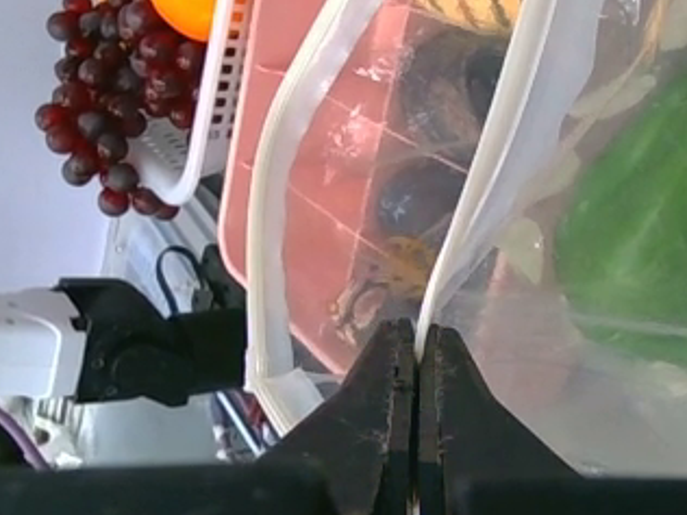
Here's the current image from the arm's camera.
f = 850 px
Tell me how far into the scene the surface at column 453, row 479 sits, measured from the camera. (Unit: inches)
3.1
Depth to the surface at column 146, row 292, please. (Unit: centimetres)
84.4
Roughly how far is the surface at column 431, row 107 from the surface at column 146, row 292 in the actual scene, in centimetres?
51.8
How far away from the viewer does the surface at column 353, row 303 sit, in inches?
17.1
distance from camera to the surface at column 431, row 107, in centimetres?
39.1
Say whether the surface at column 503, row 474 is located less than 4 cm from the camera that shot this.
No
